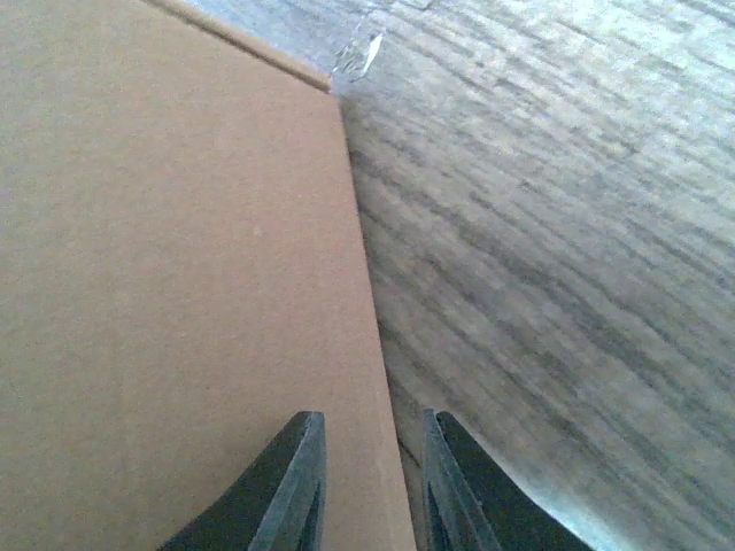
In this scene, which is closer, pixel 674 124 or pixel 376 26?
pixel 674 124

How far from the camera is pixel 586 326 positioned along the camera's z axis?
0.103 m

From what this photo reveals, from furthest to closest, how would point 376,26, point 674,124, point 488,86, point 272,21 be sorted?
1. point 272,21
2. point 376,26
3. point 488,86
4. point 674,124

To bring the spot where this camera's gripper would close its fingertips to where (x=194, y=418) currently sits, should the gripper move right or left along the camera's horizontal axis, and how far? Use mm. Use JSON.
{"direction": "left", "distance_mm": 33}

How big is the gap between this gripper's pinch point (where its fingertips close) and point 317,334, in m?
0.029

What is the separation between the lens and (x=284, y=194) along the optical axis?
0.377 feet

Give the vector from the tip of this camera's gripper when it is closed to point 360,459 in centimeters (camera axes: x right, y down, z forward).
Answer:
(-0.3, 1.2, 1.7)

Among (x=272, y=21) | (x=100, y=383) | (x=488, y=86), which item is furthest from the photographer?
(x=272, y=21)

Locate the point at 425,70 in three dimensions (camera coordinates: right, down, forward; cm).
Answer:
(1.7, -5.9, 12.7)

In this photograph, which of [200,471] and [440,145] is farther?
[440,145]

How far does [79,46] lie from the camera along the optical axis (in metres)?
0.086

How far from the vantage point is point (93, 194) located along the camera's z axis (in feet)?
0.264

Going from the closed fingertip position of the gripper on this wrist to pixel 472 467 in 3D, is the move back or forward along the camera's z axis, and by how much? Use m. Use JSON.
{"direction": "back", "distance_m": 0.027}

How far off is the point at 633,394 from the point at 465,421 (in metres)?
0.040

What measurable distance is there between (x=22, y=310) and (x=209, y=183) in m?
0.044

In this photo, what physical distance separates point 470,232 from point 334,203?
0.039 m

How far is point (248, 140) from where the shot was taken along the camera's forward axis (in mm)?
111

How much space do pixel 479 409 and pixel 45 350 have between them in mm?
95

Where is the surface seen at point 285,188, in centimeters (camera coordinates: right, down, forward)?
(-2.1, -2.2, 11.6)

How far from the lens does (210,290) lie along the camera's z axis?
0.302ft

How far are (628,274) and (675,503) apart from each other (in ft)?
0.158

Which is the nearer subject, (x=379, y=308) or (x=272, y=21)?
(x=379, y=308)

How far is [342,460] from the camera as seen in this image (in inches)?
4.23

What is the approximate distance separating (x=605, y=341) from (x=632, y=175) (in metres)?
0.037

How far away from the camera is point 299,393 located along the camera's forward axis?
10.2cm

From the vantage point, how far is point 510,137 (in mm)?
113

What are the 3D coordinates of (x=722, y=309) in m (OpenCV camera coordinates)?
(0.072, 0.007, 0.089)
